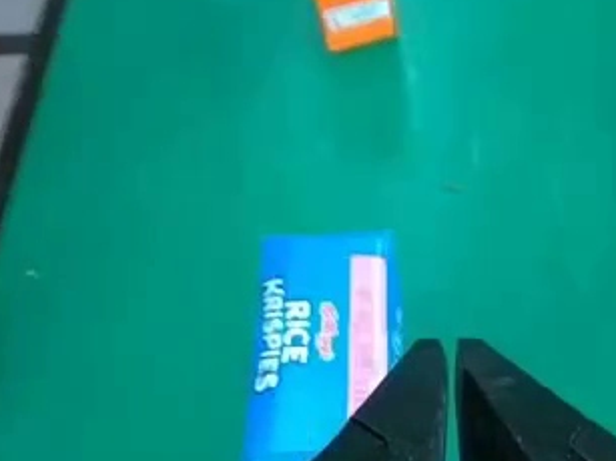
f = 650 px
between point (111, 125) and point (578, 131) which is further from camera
point (111, 125)
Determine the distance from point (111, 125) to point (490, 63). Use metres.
about 0.226 m
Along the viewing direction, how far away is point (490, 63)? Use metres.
about 0.376 m
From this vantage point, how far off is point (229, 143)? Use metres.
about 0.384 m
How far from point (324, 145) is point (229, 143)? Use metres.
about 0.055 m
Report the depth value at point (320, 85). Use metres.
about 0.392 m
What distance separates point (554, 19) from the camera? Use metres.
about 0.383 m
